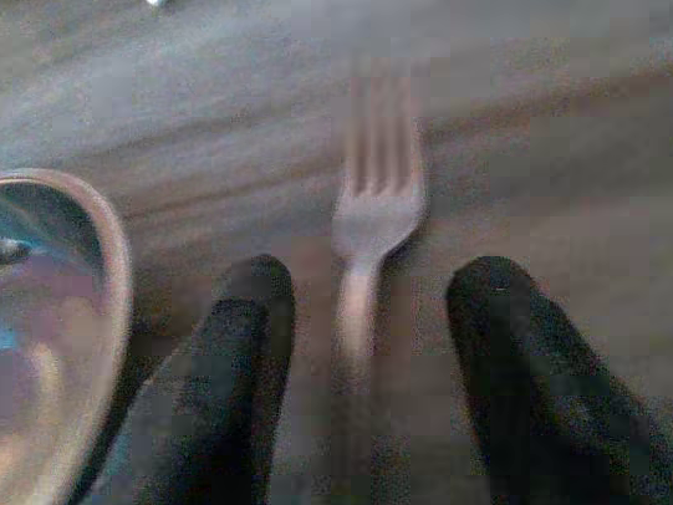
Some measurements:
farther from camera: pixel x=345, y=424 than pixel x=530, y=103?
No.
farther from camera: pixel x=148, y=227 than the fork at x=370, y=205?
Yes.
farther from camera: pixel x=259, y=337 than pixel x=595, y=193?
No.
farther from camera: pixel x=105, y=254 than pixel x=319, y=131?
No.
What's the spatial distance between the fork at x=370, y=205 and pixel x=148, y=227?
68mm.
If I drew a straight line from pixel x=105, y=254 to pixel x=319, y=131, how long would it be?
70mm.
